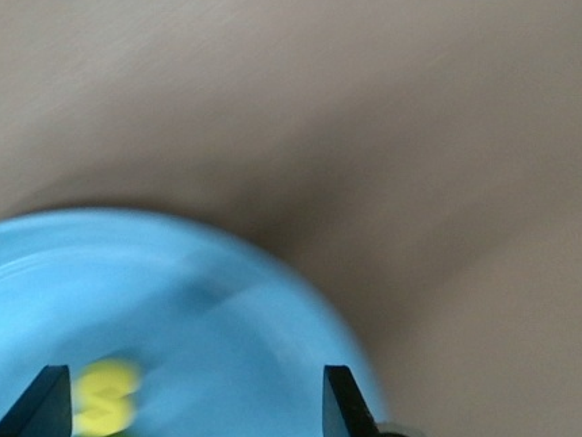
### What depth would a depth sensor at the camera report for the blue plate at (x=240, y=314) in mm? Digits only.
183

### What left-right and up-down translation of the end effector aligns it with the blue plate at (x=240, y=314), leaving depth alone in mm? Digits only. Use signs: + is right and up.
(14, 16)

